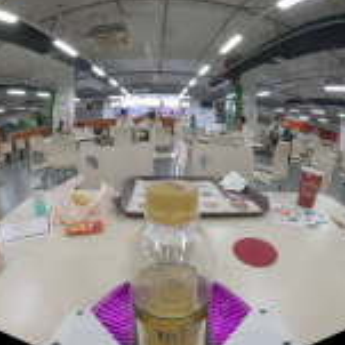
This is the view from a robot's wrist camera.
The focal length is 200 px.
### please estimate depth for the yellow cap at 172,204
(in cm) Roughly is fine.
about 9 centimeters

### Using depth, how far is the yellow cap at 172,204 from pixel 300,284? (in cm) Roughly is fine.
about 30 centimeters

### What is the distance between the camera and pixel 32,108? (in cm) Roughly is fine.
about 635 centimeters

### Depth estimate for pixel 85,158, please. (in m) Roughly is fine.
about 0.85 meters

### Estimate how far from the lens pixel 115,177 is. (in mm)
about 866 millimeters

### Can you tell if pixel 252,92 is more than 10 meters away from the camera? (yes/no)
no

